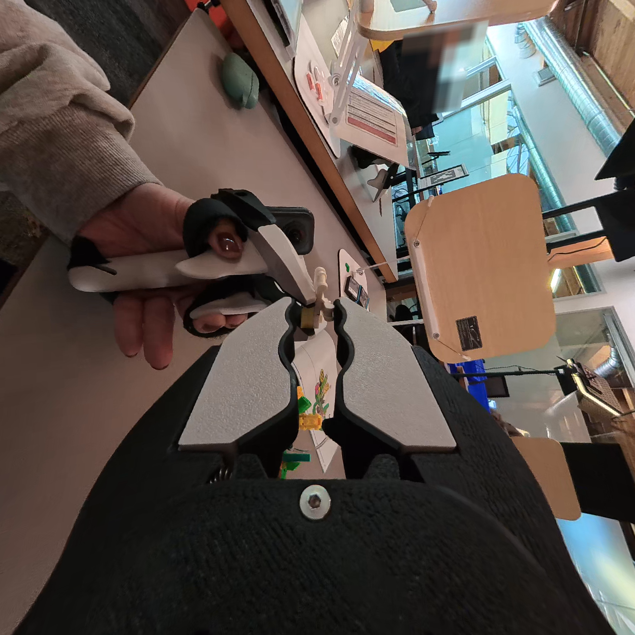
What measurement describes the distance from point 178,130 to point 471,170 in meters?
6.008

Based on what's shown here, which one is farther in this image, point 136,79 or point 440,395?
point 136,79

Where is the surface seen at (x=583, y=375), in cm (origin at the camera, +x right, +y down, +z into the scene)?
(133.2, 28.9, 133.4)

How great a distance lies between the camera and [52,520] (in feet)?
0.510

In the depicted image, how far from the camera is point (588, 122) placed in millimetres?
3248

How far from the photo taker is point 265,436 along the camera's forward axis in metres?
0.067

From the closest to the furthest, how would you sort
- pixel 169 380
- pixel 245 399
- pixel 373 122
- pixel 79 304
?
pixel 245 399 → pixel 79 304 → pixel 169 380 → pixel 373 122

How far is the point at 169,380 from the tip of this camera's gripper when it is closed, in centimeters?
16.4

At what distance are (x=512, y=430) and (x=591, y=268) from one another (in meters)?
2.810

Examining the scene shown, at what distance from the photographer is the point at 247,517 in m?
0.048

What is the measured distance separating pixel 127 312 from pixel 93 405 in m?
0.073

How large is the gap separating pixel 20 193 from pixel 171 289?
0.325 ft

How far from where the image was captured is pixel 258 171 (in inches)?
15.20

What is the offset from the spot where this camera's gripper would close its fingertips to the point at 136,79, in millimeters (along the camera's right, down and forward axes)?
(-685, -894, 866)

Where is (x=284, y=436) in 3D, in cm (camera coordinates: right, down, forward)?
(-0.9, 3.2, 7.3)

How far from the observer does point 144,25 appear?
107.8 centimetres

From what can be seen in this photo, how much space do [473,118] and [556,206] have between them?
2.386 metres

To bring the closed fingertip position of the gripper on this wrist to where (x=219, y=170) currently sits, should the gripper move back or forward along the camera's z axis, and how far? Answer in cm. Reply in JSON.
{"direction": "forward", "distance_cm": 17.5}

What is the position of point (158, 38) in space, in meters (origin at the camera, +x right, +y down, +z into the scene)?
(-0.673, -1.185, 1.131)

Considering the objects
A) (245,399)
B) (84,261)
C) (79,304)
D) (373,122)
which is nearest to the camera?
(245,399)

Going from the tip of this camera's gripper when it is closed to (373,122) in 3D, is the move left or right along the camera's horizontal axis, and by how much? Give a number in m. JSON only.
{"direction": "right", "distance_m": 0.123}

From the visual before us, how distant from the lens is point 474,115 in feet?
16.231

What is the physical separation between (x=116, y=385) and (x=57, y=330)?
0.168 feet

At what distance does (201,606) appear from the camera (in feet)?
0.126

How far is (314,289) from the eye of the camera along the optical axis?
5.26 inches

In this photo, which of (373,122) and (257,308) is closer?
(257,308)
